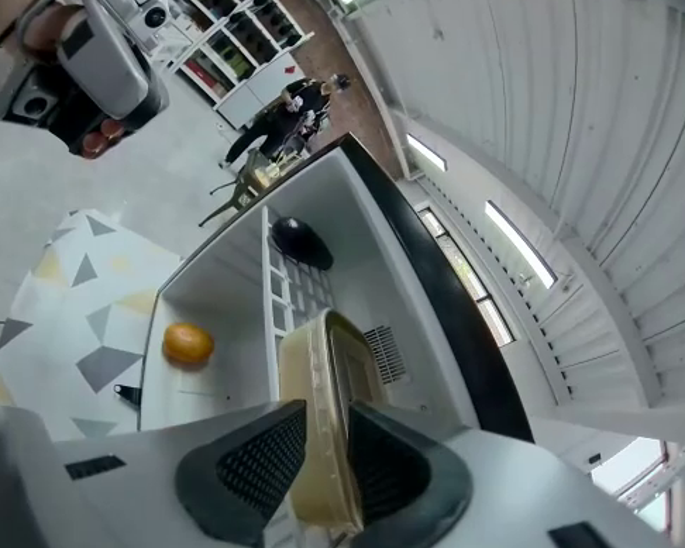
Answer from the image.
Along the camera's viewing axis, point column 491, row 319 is 326 centimeters out.
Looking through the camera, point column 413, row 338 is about 30 centimeters away.
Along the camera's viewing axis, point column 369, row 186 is 18 centimeters out.
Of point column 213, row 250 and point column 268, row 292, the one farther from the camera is point column 213, row 250.
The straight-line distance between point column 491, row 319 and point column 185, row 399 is 416 centimeters.
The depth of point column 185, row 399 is 28 centimeters.
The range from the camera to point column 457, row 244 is 403 centimeters.
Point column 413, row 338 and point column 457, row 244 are 439 centimeters apart.
